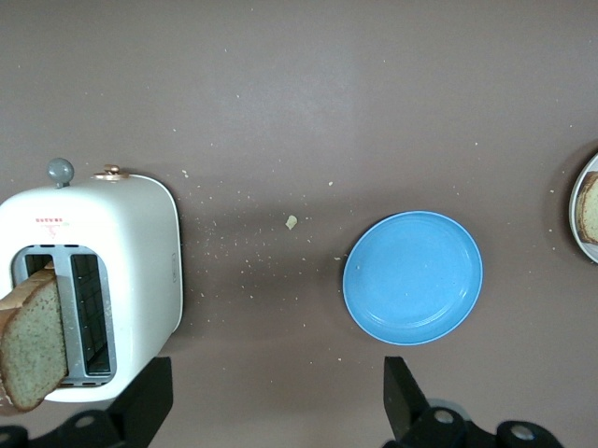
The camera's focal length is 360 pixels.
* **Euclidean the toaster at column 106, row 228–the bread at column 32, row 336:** 11.2 cm
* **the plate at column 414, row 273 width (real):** 19.7 cm
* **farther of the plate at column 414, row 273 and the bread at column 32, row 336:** the plate
